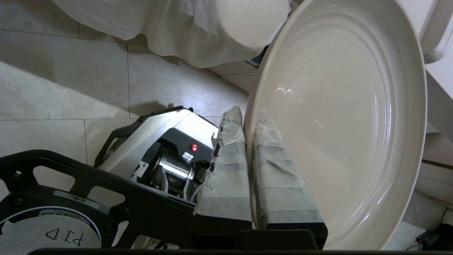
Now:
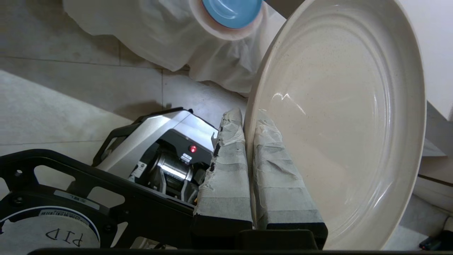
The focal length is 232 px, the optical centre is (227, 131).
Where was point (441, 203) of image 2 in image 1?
[439, 194]
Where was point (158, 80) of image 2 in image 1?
[123, 56]
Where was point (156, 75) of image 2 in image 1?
[120, 50]
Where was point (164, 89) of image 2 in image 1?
[130, 65]
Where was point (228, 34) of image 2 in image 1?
out of view
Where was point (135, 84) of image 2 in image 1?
[96, 58]
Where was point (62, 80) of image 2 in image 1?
[12, 52]
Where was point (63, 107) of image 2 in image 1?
[14, 81]
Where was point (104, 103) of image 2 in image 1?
[63, 79]
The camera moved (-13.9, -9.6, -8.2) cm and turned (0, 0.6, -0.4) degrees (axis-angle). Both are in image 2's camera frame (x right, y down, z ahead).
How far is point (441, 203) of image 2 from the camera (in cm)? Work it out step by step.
Same point in image 1: (439, 194)
Lens distortion: small
Without the rotation = (439, 194) rotated by (0, -0.6, 0.4) degrees = (434, 195)
Parallax in y = 195 - 203 = -8 px, too small to triangulate
Depth ≈ 210.9 cm
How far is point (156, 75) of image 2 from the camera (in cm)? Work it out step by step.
Same point in image 1: (120, 50)
Lens distortion: small
Without the rotation = (120, 50) rotated by (0, -0.6, 0.4) degrees = (118, 49)
Parallax in x = 118 - 156 = -38 px
Pixels from centre = 118 - 227 = -109 px
Depth = (focal length × move right - pixels from centre × move ahead) / parallax = (232 × (-13.9) - (-109) × (-8.2)) / (-38) = (-3224.8 - 893.8) / (-38) = -4118.6 / (-38) = 108.4 cm
